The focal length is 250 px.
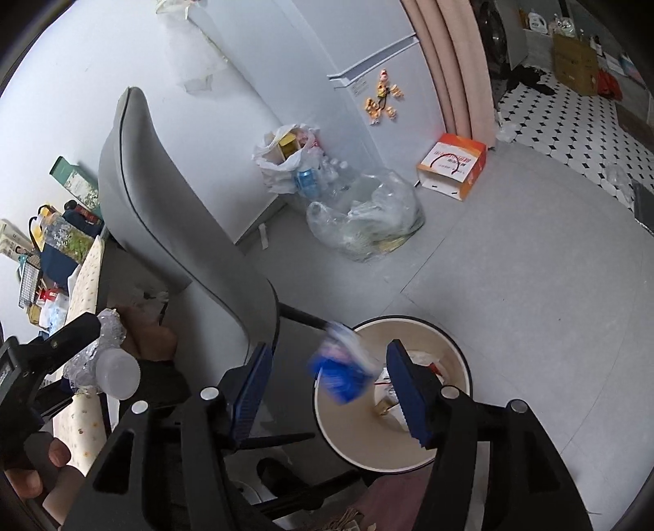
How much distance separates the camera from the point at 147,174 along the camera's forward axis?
23.6cm

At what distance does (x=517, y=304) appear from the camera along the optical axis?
59.4 centimetres

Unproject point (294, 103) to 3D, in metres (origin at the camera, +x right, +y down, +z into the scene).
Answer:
(-0.122, -0.643, 0.751)

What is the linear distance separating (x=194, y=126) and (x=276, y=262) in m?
0.72

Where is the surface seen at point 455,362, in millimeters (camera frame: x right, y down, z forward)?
(174, 114, 302)

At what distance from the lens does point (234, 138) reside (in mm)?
933

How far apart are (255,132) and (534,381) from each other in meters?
1.40

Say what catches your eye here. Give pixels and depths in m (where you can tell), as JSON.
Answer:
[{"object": "bin", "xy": [458, 351], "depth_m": 0.287}, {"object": "floor", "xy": [511, 278], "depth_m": 0.631}, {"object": "blurred blue wrapper", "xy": [343, 372]}, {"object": "chair", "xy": [172, 229], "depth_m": 0.275}]

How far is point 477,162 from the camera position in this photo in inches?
29.42

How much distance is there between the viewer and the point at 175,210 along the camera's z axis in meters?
0.29

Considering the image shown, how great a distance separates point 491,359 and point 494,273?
10.55 inches

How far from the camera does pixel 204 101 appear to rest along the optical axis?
74.8 cm

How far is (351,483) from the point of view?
0.55 m

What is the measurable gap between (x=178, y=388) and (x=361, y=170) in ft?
2.97

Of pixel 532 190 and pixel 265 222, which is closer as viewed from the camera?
pixel 532 190

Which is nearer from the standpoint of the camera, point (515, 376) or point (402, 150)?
point (515, 376)

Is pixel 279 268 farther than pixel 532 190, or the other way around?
pixel 279 268

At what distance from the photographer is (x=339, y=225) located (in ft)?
2.58
